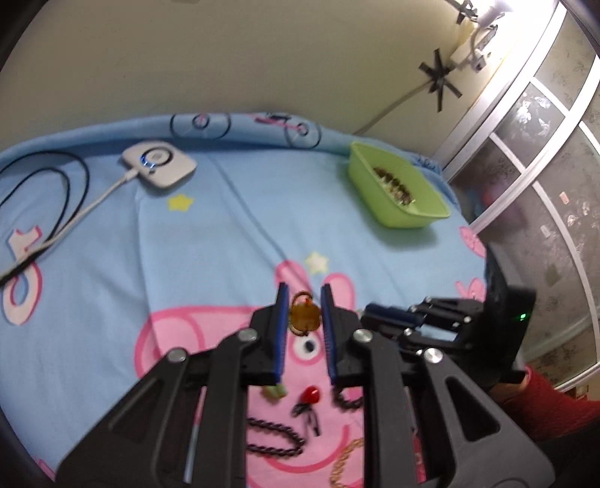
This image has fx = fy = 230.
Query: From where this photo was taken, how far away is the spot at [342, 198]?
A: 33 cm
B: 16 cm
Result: A
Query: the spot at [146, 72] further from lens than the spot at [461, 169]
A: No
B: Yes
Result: A
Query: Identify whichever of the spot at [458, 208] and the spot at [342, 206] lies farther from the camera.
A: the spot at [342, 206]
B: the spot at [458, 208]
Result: B
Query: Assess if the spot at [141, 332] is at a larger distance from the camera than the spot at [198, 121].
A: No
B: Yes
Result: A
